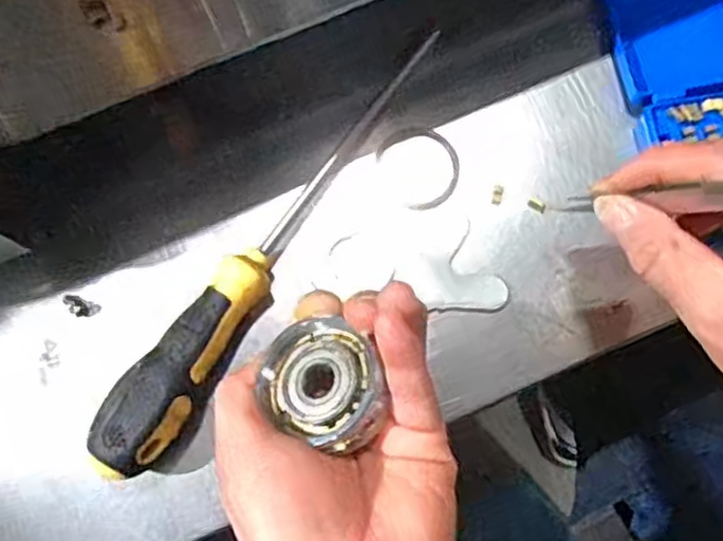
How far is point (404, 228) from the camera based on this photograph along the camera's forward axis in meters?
0.340

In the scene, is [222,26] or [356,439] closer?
[356,439]

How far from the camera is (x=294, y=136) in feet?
1.249

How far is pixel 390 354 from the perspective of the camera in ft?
0.784

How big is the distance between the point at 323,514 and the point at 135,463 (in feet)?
0.352

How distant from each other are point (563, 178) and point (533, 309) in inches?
2.56

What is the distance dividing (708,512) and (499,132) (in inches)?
10.24

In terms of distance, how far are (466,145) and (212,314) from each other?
0.478ft

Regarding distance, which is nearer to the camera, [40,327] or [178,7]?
[40,327]

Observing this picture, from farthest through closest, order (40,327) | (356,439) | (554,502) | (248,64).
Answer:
(554,502)
(248,64)
(40,327)
(356,439)

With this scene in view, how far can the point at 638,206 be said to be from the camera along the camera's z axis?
26.3 centimetres

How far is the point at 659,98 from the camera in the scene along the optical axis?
0.335 m

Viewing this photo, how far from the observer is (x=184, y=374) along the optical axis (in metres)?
0.303

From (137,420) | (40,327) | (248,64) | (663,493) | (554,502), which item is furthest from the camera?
(554,502)

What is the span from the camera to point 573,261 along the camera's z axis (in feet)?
1.104

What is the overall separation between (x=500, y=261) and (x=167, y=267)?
159 millimetres

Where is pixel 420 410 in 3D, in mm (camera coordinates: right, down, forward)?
(20, 49, 249)

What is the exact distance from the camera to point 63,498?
1.029 feet

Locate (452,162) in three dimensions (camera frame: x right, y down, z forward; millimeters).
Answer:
(44, -52, 346)

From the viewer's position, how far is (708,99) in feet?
1.086

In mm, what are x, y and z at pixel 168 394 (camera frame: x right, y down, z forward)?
(-81, 52, 299)

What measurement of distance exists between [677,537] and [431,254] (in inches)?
9.39
